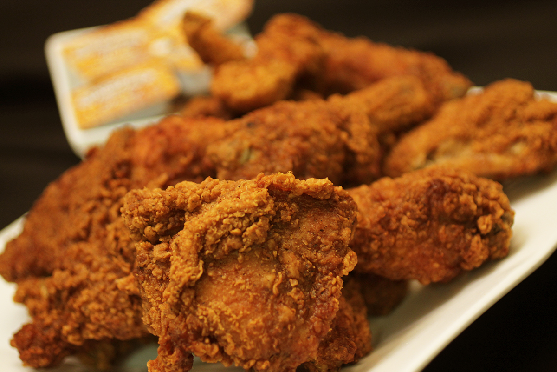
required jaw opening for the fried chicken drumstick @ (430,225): 45 mm
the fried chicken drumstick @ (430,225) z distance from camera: 295 mm
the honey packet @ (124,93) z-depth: 465 mm
